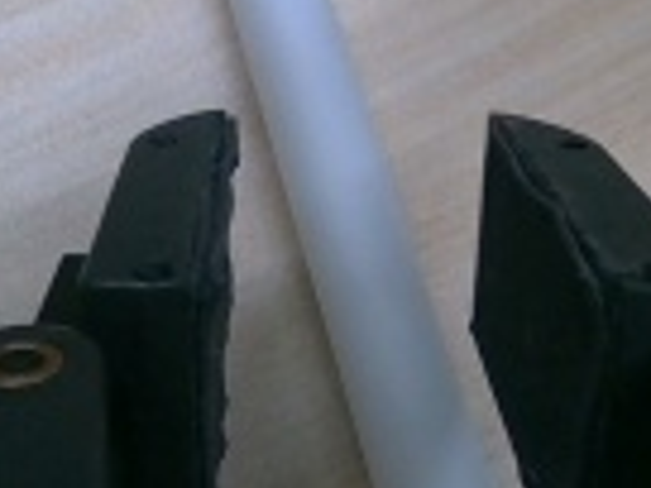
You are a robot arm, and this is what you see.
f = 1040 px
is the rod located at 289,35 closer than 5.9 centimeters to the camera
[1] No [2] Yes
1
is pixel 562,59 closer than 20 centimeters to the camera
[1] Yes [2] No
1
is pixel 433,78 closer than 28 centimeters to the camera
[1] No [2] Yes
2
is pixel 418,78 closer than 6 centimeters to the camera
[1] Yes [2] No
2
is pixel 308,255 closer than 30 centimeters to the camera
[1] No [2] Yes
2
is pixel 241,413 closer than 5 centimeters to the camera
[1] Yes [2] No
2
